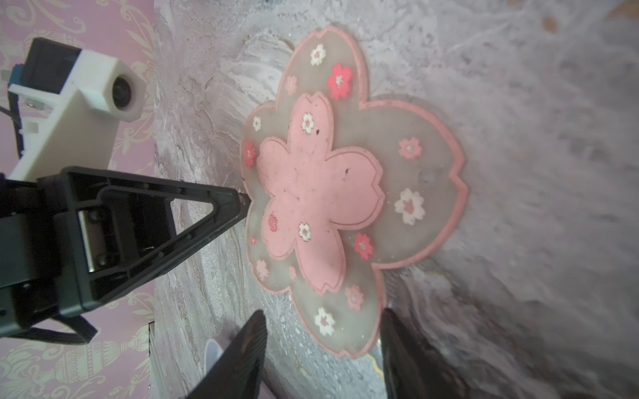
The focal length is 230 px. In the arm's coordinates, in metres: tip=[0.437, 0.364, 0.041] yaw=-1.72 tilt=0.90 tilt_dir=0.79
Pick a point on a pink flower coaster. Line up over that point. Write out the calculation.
Pink flower coaster: at (351, 167)
Where the gripper would land: (351, 304)
Offset right in the image ≈ 0.003 m
Offset up in the image ≈ 0.063 m
Image right, in the arm's axes = (cos(yaw), sin(yaw)) = (cos(-1.72), sin(-1.72)) = (-0.149, -0.989)
Image up, in the arm's axes = (-sin(yaw), cos(yaw)) = (0.989, -0.149)
Move = offset right × image right + offset up × image up = 0.003 × (-0.149, -0.989) + 0.063 × (0.989, -0.149) = (0.062, -0.012) m
Goal = tip + move = (0.437, 0.364) + (0.062, -0.012) = (0.499, 0.352) m
Distance to move = √(0.062² + (-0.012)²) = 0.063 m
Lined up to begin with (within 0.02 m)? 0.063 ≥ 0.02, so no
